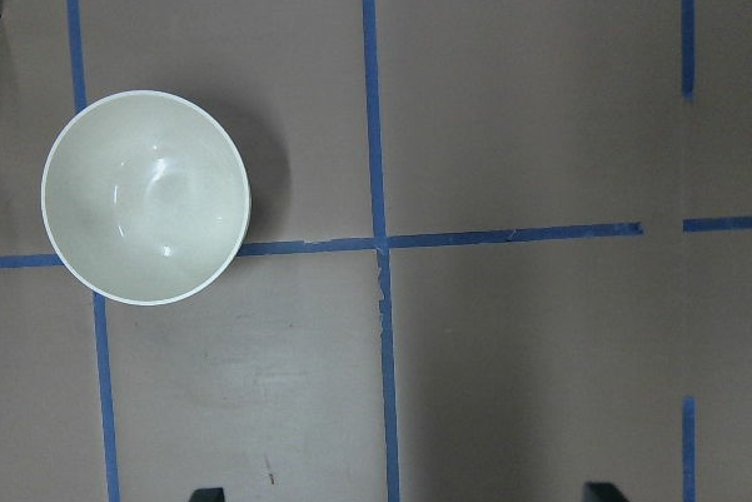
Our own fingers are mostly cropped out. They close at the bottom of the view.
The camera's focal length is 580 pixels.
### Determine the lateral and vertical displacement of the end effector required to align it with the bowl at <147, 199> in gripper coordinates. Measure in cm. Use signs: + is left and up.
(18.2, 9.7)

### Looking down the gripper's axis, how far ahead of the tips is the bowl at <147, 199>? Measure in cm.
32.4

